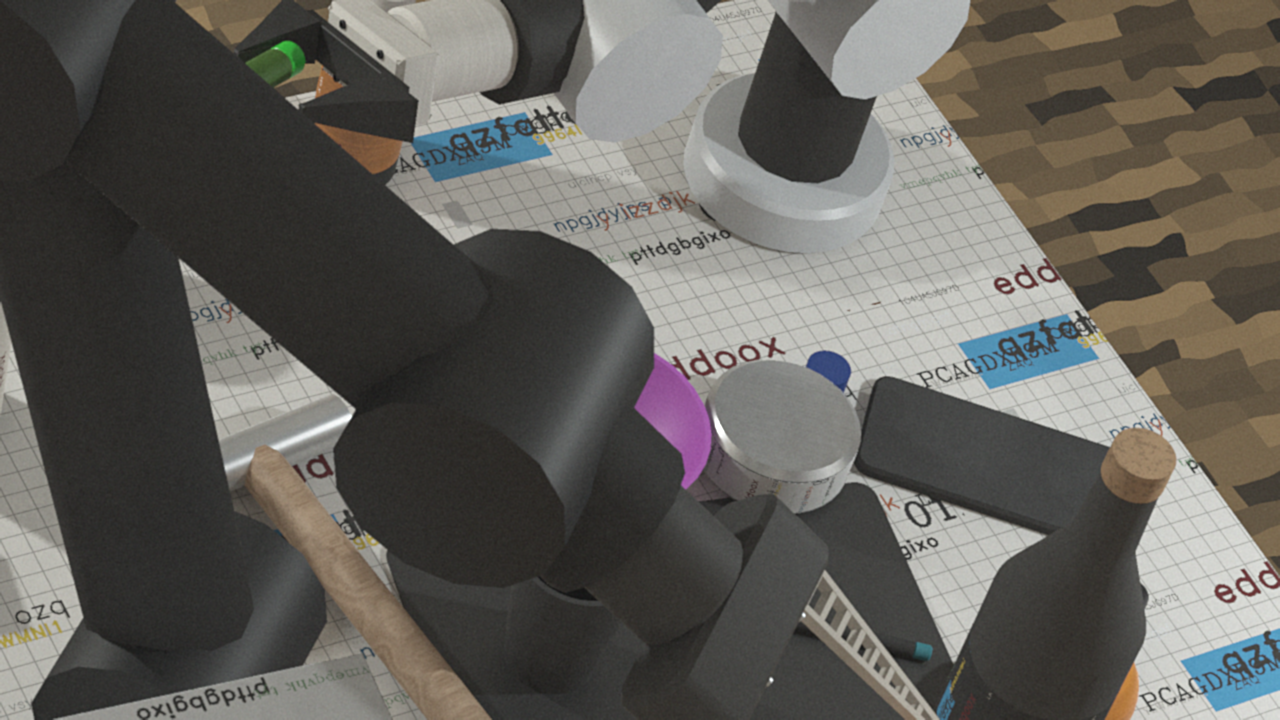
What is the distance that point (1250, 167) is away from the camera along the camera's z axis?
138.46 inches

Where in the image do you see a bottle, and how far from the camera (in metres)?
(1066,604), 1.811 metres

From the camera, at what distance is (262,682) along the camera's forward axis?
1.567 metres

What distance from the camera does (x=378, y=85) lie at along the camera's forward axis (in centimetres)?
193.9

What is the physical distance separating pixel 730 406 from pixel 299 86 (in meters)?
1.298

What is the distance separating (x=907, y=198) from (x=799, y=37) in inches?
7.10

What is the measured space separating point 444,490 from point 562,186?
726mm

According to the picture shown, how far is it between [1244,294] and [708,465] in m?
1.401

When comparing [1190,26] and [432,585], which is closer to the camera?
[432,585]

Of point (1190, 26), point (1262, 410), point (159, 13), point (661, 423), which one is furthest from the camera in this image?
point (1190, 26)

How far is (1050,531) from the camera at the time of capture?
213.1 centimetres

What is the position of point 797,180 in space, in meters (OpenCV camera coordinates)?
(0.088, -0.101, 2.222)

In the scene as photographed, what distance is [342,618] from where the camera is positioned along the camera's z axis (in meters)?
1.993

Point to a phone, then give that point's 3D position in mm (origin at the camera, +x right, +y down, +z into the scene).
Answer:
(975, 456), at (182, 52, 2151)

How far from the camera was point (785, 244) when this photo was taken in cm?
222.5

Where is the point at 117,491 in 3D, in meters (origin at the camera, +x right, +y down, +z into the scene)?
(-0.217, 0.054, 1.640)

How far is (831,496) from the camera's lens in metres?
2.105

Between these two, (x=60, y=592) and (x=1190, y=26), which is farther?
(x=1190, y=26)

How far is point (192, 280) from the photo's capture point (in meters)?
2.122
